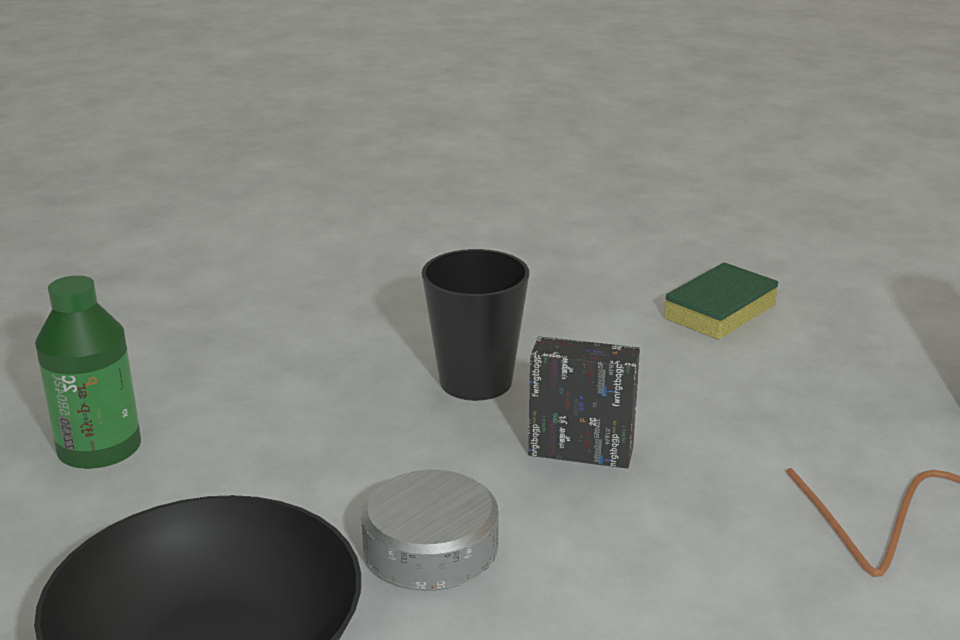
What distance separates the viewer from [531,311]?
42.20 inches

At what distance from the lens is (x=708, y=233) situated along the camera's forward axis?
1.216 metres

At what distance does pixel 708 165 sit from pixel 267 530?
789 millimetres

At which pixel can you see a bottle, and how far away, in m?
(86, 378), 0.832 m

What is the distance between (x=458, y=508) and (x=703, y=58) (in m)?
1.144

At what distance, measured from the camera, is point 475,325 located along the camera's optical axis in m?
0.902

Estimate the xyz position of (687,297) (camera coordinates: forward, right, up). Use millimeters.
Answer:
(1041, 174, 19)

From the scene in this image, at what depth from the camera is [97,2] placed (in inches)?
80.41

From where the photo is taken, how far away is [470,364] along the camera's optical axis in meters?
0.923

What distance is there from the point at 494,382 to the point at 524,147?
55.4 centimetres

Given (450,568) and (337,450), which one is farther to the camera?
(337,450)

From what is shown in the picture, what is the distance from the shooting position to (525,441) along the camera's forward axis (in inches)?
35.19

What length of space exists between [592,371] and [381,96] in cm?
85.6

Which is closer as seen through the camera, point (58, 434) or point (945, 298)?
point (58, 434)

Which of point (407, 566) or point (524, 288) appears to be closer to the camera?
point (407, 566)

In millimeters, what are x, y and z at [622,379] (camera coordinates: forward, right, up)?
(830, 95, -40)

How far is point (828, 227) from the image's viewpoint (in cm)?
122.8

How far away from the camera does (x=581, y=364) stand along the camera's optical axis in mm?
832

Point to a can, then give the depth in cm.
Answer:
(430,529), 74.7 cm
